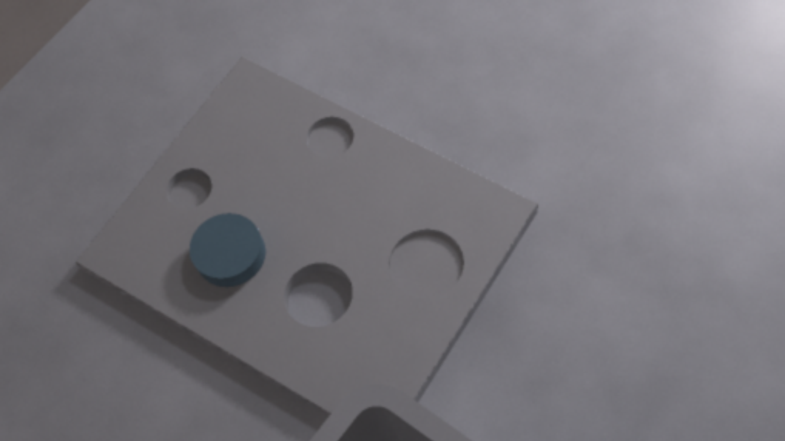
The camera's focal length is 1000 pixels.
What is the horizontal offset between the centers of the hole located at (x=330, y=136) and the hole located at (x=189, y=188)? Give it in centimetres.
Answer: 7.6 cm
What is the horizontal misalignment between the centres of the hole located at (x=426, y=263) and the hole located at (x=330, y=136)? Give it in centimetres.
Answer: 8.8 cm
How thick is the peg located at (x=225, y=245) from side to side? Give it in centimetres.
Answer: 3.5 cm
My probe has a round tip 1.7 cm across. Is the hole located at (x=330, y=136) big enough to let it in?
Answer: Yes
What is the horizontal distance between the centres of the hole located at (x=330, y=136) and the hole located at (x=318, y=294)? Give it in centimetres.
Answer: 8.8 cm
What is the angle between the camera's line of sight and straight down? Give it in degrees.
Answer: 27 degrees
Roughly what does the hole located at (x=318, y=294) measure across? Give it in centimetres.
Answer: 3.3 cm
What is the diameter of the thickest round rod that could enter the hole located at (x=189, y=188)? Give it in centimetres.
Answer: 2.3 cm
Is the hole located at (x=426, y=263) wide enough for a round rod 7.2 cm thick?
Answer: No
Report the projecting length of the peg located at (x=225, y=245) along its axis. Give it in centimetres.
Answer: 1.1 cm
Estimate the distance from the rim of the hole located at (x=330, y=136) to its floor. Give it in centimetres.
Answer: 0.4 cm
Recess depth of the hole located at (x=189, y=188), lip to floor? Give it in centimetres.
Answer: 0.7 cm
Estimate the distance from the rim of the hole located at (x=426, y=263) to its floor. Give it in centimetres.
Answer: 0.3 cm
